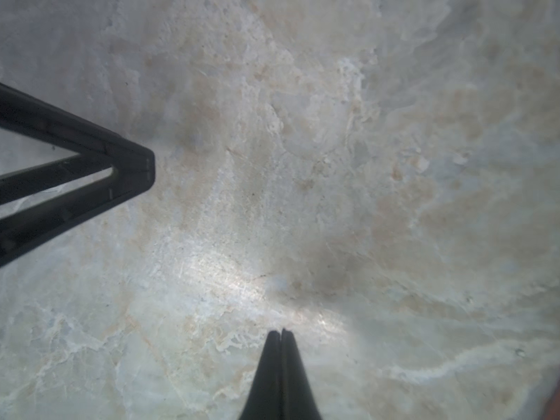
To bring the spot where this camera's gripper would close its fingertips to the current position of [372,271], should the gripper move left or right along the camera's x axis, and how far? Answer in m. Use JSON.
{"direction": "right", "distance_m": 0.048}

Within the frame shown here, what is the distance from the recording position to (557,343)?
11.0 centimetres

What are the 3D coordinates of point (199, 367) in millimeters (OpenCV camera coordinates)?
(-49, 89, 142)

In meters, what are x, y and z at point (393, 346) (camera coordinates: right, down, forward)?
(0.059, 0.067, 0.122)

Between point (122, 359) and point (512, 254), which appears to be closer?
point (512, 254)

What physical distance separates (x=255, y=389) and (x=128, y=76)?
0.15 m

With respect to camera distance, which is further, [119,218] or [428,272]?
[119,218]

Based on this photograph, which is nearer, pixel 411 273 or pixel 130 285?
pixel 411 273

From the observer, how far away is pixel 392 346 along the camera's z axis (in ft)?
0.40

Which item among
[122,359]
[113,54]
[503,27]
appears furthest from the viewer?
[122,359]

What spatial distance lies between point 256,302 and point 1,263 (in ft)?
0.33

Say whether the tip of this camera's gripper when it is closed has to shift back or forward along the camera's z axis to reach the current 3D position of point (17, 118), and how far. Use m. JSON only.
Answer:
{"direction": "back", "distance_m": 0.029}

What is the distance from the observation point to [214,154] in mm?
127

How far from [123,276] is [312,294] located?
4.51 inches

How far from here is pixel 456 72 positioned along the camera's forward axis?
10.4 cm

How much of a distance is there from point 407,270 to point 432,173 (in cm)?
4.5

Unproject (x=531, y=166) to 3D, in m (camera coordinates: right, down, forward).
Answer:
(0.111, -0.018, 0.104)

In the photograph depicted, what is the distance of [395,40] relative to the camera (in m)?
0.11

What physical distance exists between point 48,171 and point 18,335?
0.437ft

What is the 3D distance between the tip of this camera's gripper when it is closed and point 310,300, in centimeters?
3.7

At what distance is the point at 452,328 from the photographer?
0.12m

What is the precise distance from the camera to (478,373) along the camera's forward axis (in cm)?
11.7

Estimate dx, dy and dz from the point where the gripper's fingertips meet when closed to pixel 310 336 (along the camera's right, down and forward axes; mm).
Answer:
(18, 15, 35)

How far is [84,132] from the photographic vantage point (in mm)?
78

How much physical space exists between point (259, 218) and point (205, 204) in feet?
0.10

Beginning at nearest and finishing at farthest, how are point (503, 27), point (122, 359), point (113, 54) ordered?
point (503, 27), point (113, 54), point (122, 359)

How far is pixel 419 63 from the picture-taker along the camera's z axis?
0.11 m
